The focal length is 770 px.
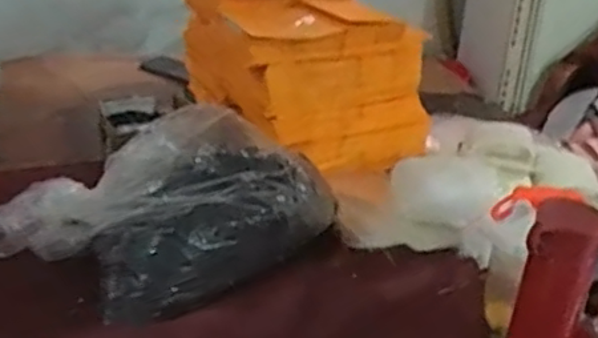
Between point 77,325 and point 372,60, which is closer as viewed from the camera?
point 77,325

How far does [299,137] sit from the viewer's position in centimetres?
116.3

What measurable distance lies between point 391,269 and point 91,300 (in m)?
0.363

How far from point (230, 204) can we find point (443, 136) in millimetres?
559

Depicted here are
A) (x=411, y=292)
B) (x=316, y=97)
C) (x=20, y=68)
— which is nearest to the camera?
(x=411, y=292)

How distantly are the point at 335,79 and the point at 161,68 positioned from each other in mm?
481

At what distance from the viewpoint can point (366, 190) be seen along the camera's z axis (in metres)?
1.148

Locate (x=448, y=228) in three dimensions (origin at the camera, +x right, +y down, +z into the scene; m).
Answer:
(0.203, 0.080, 1.049)

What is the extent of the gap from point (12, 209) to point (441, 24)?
1.813 meters

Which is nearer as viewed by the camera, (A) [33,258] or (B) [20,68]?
(A) [33,258]

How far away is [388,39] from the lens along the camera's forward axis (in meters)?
1.185

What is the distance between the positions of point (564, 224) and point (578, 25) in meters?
1.455

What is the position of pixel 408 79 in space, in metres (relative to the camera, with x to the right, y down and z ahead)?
(0.172, -0.141, 1.213)

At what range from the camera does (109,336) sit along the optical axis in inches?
32.75

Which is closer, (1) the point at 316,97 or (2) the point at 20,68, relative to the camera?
(1) the point at 316,97

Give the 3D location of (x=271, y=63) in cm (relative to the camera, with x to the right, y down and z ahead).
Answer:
(-3.9, -15.2, 111.3)

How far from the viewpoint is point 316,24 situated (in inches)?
46.42

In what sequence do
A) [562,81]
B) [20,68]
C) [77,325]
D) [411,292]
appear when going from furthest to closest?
[562,81]
[20,68]
[411,292]
[77,325]

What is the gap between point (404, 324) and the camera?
3.081 ft

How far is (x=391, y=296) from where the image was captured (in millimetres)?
941

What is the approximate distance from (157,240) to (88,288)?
0.103 meters

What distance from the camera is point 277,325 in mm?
857

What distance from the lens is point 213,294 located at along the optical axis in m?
0.863
